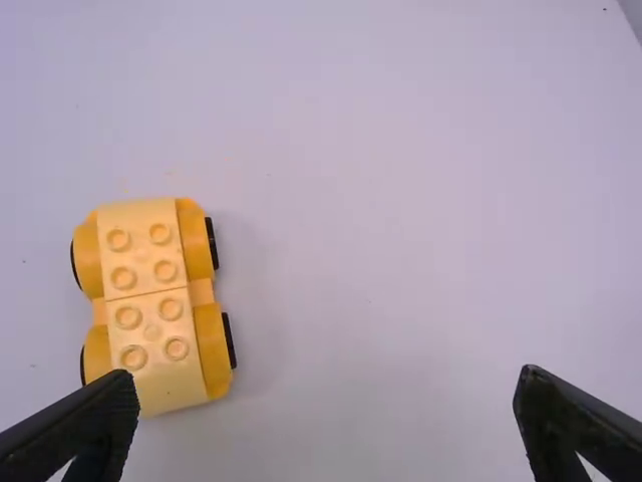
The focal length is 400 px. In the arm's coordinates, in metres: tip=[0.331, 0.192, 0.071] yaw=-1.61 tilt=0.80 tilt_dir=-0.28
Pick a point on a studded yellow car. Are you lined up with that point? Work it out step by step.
Studded yellow car: pixel (143, 255)
Going straight down, the gripper lands at: (274, 381)
Error right in the picture ≈ -0.060 m
Error up in the picture ≈ 0.051 m
Picture right, in the arm's axes = (cos(yaw), sin(yaw)) = (cos(-1.61), sin(-1.61)) = (-0.039, -0.999)
Picture up, in the arm's axes = (-sin(yaw), cos(yaw)) = (0.999, -0.039)
Move = error right × picture right + error up × picture up = -0.060 × (-0.039, -0.999) + 0.051 × (0.999, -0.039) = (0.053, 0.058) m
Goal = tip + move = (0.331, 0.192) + (0.053, 0.058) = (0.384, 0.250) m
Distance to move = √(0.053² + 0.058²) = 0.079 m
Lined up (within 0.02 m)? 0.079 ≥ 0.02, so no
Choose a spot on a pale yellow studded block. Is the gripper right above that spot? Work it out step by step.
Pale yellow studded block: pixel (152, 333)
Going straight down, the gripper lands at: (274, 381)
Error right in the picture ≈ -0.053 m
Error up in the picture ≈ 0.019 m
Picture right, in the arm's axes = (cos(yaw), sin(yaw)) = (cos(-1.61), sin(-1.61)) = (-0.039, -0.999)
Picture up, in the arm's axes = (-sin(yaw), cos(yaw)) = (0.999, -0.039)
Move = error right × picture right + error up × picture up = -0.053 × (-0.039, -0.999) + 0.019 × (0.999, -0.039) = (0.021, 0.052) m
Goal = tip + move = (0.331, 0.192) + (0.021, 0.052) = (0.352, 0.244) m
Distance to move = √(0.021² + 0.052²) = 0.056 m
Lined up (within 0.02 m)? 0.056 ≥ 0.02, so no
